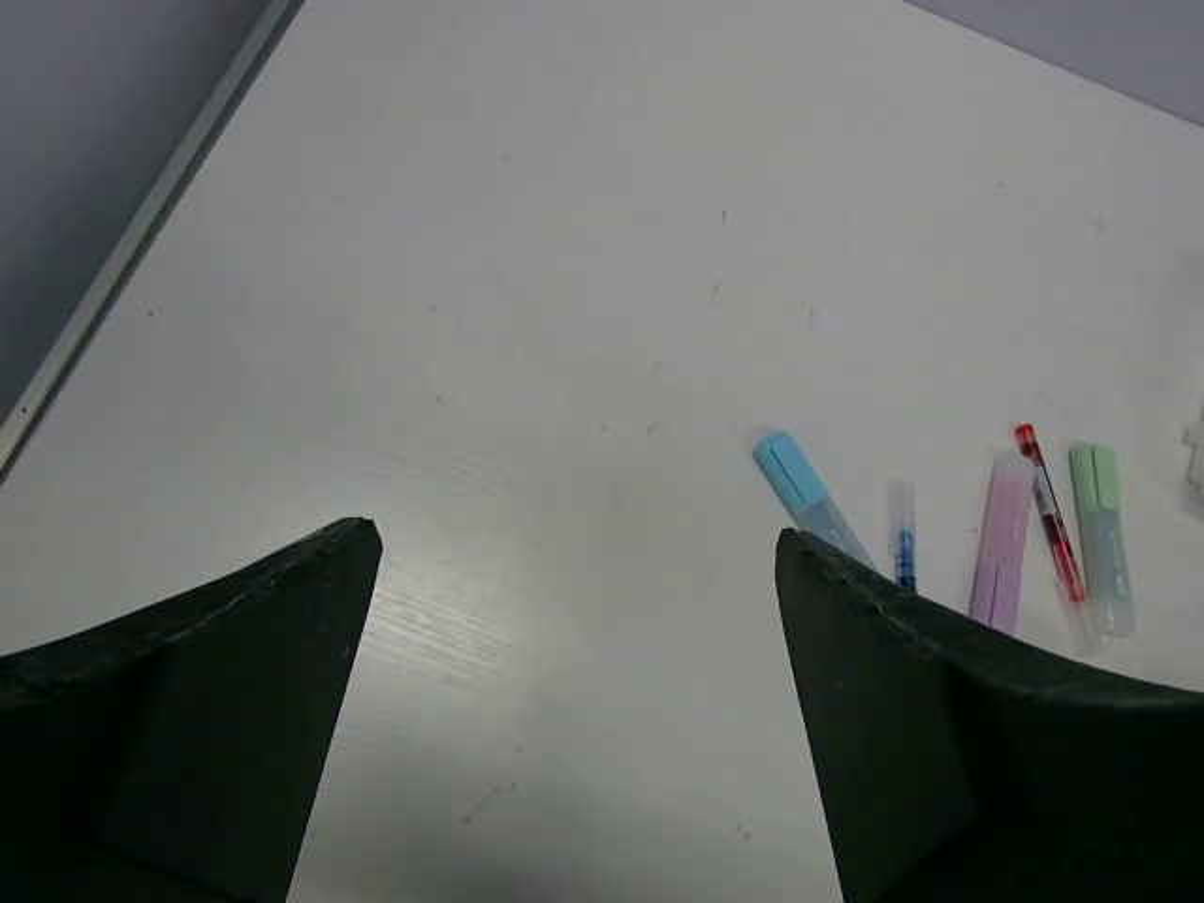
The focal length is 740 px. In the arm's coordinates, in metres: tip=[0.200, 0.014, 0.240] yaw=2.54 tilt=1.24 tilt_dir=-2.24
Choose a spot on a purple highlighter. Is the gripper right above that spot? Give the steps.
Purple highlighter: at (1005, 525)
Where the gripper would land: (490, 650)
Error right in the picture ≈ 0.294 m
Error up in the picture ≈ 0.078 m
Picture right, in the arm's axes = (cos(yaw), sin(yaw)) = (cos(2.54), sin(2.54)) = (-0.824, 0.566)
Picture up, in the arm's axes = (-sin(yaw), cos(yaw)) = (-0.566, -0.824)
Move = error right * picture right + error up * picture up = 0.294 * (-0.824, 0.566) + 0.078 * (-0.566, -0.824) = (-0.286, 0.102) m
New position = tip + move = (0.200, 0.014) + (-0.286, 0.102) = (-0.086, 0.116) m
Distance to move = sqrt((-0.286)^2 + 0.102^2) = 0.304 m
Lined up (within 0.02 m)? 0.304 >= 0.02, so no
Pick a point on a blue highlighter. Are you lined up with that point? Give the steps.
Blue highlighter: at (779, 456)
Where the gripper would land: (490, 650)
Error right in the picture ≈ 0.152 m
Error up in the picture ≈ 0.108 m
Picture right, in the arm's axes = (cos(yaw), sin(yaw)) = (cos(2.54), sin(2.54)) = (-0.824, 0.566)
Picture up, in the arm's axes = (-sin(yaw), cos(yaw)) = (-0.566, -0.824)
Move = error right * picture right + error up * picture up = 0.152 * (-0.824, 0.566) + 0.108 * (-0.566, -0.824) = (-0.186, -0.003) m
New position = tip + move = (0.200, 0.014) + (-0.186, -0.003) = (0.014, 0.011) m
Distance to move = sqrt((-0.186)^2 + (-0.003)^2) = 0.186 m
Lined up (within 0.02 m)? 0.186 >= 0.02, so no
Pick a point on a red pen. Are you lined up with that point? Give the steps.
Red pen: at (1046, 503)
Where the gripper would land: (490, 650)
Error right in the picture ≈ 0.331 m
Error up in the picture ≈ 0.096 m
Picture right, in the arm's axes = (cos(yaw), sin(yaw)) = (cos(2.54), sin(2.54)) = (-0.824, 0.566)
Picture up, in the arm's axes = (-sin(yaw), cos(yaw)) = (-0.566, -0.824)
Move = error right * picture right + error up * picture up = 0.331 * (-0.824, 0.566) + 0.096 * (-0.566, -0.824) = (-0.327, 0.108) m
New position = tip + move = (0.200, 0.014) + (-0.327, 0.108) = (-0.127, 0.122) m
Distance to move = sqrt((-0.327)^2 + 0.108^2) = 0.344 m
Lined up (within 0.02 m)? 0.344 >= 0.02, so no
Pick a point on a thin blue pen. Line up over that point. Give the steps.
Thin blue pen: at (900, 490)
Where the gripper would land: (490, 650)
Error right in the picture ≈ 0.233 m
Error up in the picture ≈ 0.098 m
Picture right, in the arm's axes = (cos(yaw), sin(yaw)) = (cos(2.54), sin(2.54)) = (-0.824, 0.566)
Picture up, in the arm's axes = (-sin(yaw), cos(yaw)) = (-0.566, -0.824)
Move = error right * picture right + error up * picture up = 0.233 * (-0.824, 0.566) + 0.098 * (-0.566, -0.824) = (-0.247, 0.051) m
New position = tip + move = (0.200, 0.014) + (-0.247, 0.051) = (-0.047, 0.065) m
Distance to move = sqrt((-0.247)^2 + 0.051^2) = 0.252 m
Already lined up (within 0.02 m)? 0.252 >= 0.02, so no
